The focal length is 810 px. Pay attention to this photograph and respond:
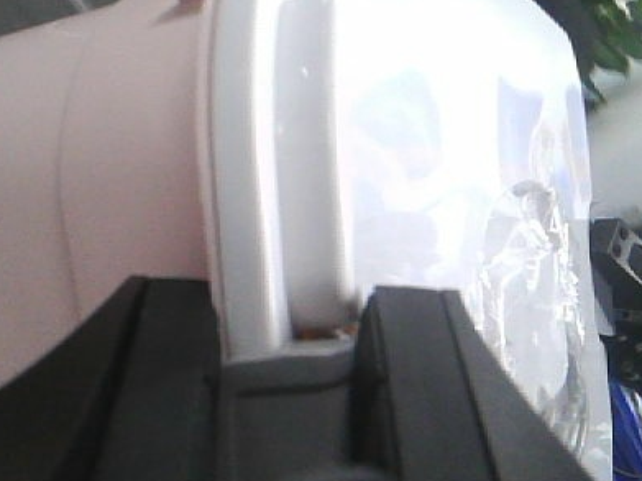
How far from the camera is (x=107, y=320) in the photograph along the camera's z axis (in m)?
0.102

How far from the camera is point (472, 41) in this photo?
17.7 centimetres

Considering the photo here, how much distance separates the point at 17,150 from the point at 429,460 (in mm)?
103

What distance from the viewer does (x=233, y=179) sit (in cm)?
11.2

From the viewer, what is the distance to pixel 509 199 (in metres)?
0.188

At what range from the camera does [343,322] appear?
0.114 m

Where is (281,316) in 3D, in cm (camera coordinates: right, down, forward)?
(-0.5, 1.0, 11.1)

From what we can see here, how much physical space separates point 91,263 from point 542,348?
0.366 ft

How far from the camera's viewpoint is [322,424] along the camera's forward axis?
10.2 cm

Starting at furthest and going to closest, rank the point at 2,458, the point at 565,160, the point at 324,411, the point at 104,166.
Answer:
the point at 565,160, the point at 104,166, the point at 324,411, the point at 2,458

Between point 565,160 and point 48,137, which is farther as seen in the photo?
point 565,160

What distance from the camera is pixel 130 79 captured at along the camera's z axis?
0.455 ft

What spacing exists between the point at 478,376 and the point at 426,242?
53mm

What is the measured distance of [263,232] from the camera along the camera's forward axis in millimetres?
111

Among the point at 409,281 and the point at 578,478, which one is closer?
the point at 578,478

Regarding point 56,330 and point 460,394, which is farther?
point 56,330

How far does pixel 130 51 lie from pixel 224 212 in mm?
48

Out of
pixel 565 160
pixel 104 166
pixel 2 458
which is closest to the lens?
pixel 2 458

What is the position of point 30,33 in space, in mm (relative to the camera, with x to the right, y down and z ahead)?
(-68, -48, 185)

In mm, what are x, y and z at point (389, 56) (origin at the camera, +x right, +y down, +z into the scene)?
(12, -32, 143)

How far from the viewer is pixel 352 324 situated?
114 millimetres

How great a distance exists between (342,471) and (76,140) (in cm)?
7.7
